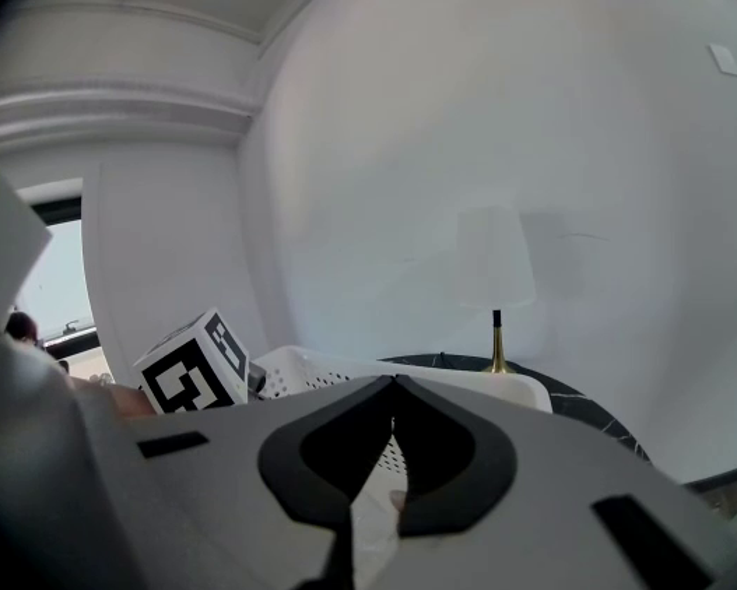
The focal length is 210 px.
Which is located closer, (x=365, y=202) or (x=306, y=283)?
(x=365, y=202)

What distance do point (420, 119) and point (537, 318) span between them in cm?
59.7

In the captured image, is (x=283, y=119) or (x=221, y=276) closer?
(x=283, y=119)

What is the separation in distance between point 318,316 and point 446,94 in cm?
95.8

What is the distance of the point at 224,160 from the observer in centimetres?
120.9

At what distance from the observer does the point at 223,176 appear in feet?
4.028

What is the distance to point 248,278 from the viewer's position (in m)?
1.447

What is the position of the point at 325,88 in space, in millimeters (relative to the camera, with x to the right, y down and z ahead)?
(-200, -789, 606)

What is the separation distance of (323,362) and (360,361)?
0.215 ft

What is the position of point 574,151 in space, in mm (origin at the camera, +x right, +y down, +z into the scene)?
(416, -291, 251)

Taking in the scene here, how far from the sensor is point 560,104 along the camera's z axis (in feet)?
0.747

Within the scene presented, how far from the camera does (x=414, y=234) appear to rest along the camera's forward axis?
558mm

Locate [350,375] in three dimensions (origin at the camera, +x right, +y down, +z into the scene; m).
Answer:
(-0.025, 0.103, 0.268)

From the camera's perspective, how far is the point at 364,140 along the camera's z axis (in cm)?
56.9

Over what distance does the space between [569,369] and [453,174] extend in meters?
0.576

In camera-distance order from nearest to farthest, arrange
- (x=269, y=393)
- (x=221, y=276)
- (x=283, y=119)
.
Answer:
(x=269, y=393), (x=283, y=119), (x=221, y=276)

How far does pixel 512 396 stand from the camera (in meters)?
0.152

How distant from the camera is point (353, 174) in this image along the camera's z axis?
0.635 m

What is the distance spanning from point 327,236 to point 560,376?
0.867m

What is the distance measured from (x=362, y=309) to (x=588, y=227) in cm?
70.4

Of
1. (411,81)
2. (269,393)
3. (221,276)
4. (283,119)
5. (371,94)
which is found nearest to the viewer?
(269,393)

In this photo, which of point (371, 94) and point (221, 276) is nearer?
point (371, 94)

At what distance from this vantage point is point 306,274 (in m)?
0.951
